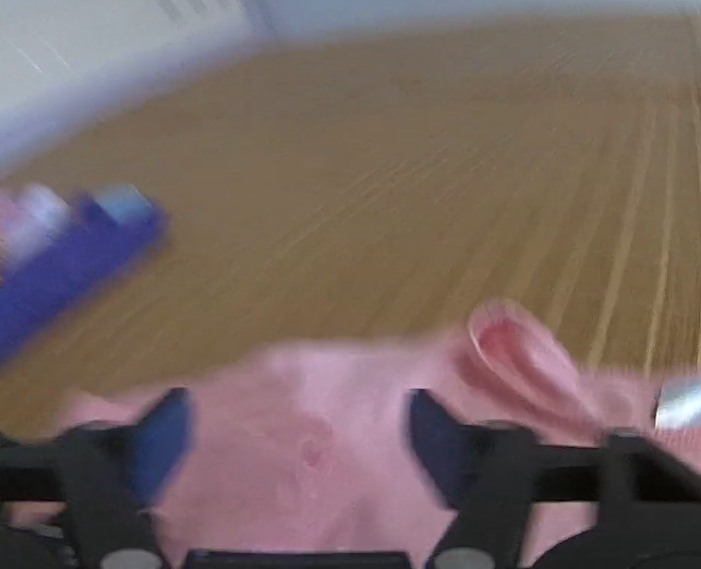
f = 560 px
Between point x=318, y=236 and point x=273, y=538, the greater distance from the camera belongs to point x=318, y=236.
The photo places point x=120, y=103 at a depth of 1324 mm.
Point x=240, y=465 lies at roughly 241 mm from the camera.
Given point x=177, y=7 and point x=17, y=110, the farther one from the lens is point x=177, y=7.
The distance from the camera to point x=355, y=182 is 503 mm.
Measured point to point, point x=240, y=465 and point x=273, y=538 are 46 mm apart.
